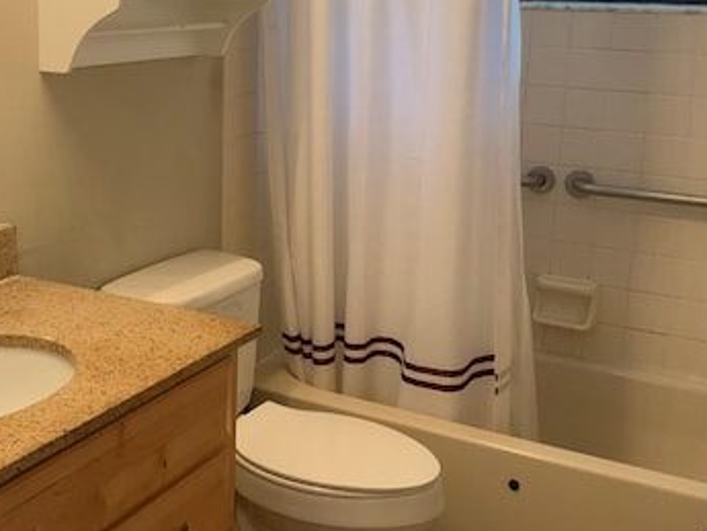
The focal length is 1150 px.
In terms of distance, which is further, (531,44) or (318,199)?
(531,44)

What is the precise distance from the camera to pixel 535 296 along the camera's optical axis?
3457 mm

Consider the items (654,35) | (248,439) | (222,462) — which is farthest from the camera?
(654,35)

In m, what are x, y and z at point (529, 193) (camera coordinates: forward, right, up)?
(3.42, 0.51, 0.21)

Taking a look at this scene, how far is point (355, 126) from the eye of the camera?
2.74 meters

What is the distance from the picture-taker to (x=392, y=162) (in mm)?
2744

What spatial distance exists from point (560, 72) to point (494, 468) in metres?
1.19

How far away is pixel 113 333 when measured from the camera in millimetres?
1856

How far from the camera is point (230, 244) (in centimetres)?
292

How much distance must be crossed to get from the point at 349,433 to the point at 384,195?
0.59m

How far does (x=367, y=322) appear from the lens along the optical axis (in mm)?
2890

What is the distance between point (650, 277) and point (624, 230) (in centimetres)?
15

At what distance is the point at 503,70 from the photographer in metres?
2.63

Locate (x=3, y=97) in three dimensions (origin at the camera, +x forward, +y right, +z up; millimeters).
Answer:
(2065, -644, 309)

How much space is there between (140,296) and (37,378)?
0.55 metres

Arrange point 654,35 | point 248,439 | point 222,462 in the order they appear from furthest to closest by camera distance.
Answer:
1. point 654,35
2. point 248,439
3. point 222,462

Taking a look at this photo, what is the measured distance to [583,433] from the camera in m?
3.44

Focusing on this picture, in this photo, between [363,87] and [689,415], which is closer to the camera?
[363,87]

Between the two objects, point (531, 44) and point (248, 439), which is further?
point (531, 44)

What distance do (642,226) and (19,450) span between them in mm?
2261

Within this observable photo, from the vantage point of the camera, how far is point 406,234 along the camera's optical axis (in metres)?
2.78

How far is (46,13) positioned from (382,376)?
1290 mm

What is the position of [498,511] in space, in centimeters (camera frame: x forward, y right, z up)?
(273, 33, -56)
